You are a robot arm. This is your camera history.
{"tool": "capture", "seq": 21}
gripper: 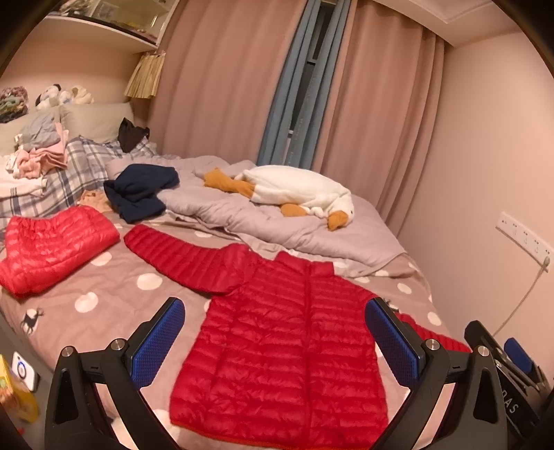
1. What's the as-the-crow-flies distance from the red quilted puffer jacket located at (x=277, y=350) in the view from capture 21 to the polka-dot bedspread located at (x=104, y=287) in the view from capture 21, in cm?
44.5 centimetres
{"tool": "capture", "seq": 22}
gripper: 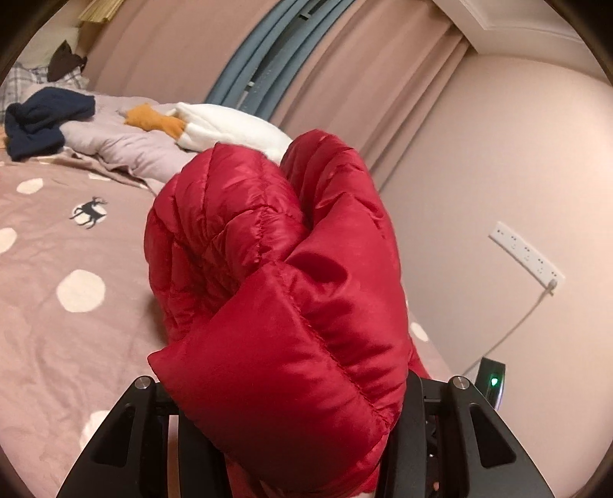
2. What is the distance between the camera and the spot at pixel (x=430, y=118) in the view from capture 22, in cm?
130.3 centimetres
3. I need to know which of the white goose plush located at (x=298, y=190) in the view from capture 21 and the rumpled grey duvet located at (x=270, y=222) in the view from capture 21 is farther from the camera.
The white goose plush
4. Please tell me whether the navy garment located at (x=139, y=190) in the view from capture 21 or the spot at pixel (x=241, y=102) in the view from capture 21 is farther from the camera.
The spot at pixel (x=241, y=102) in the view from capture 21
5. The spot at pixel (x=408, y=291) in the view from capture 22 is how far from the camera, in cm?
115.7 centimetres
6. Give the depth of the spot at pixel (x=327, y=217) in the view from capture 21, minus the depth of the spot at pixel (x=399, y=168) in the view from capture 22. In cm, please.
-50.1 centimetres
